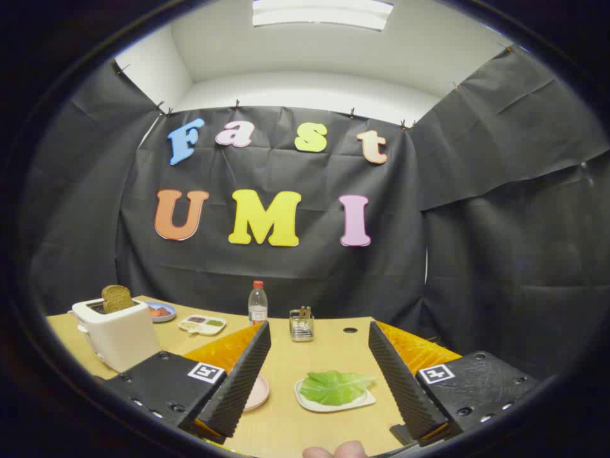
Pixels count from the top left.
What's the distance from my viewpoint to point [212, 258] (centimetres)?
About 94.5 cm from the camera.

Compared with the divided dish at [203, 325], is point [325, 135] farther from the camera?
Yes

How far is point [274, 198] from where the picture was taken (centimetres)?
Depth: 105.4 cm.

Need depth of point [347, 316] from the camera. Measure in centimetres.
The depth is 99.7 cm.

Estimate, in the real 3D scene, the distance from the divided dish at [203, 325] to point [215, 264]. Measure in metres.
I get 0.404 m.

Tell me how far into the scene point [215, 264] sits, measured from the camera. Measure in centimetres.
Maybe 94.0 cm.

